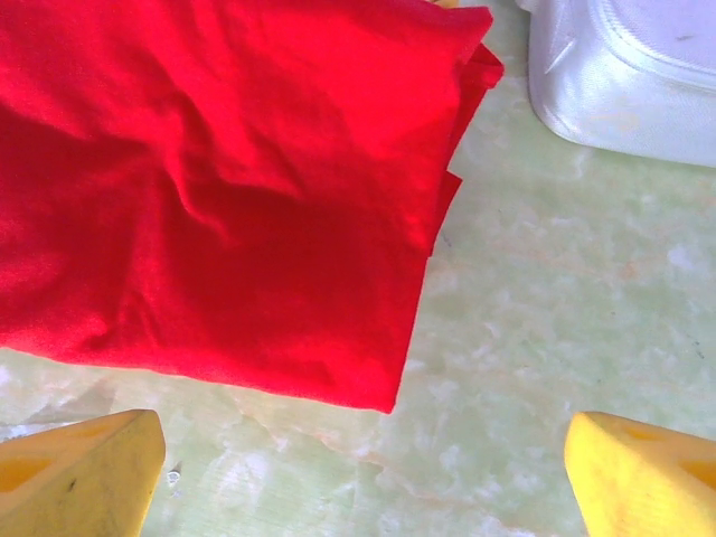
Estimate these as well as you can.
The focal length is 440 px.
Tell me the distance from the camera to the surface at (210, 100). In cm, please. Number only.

18.9

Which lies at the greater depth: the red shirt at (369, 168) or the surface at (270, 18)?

red shirt at (369, 168)

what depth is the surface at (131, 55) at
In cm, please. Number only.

18.2

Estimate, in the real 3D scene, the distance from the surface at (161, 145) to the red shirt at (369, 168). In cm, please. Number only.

9.6

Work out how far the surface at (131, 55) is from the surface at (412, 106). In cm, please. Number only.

12.3

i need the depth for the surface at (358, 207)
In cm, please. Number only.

21.7

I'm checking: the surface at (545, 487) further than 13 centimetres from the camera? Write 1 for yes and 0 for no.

1

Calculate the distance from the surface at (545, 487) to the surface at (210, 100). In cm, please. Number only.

28.6

